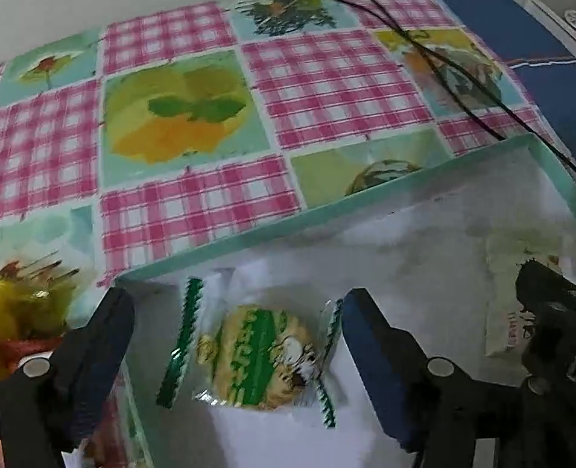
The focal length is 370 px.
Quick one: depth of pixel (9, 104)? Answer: 0.251 meters, roughly.
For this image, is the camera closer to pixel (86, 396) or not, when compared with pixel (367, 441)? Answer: Yes
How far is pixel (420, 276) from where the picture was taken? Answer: Depth: 0.202 meters.
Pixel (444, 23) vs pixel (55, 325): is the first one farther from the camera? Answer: Yes
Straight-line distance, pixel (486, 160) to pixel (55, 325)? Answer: The distance is about 0.287 meters.
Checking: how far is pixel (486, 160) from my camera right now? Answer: Approximately 0.223 meters.
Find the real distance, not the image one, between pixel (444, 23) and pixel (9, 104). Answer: About 0.445 meters, straight-line.
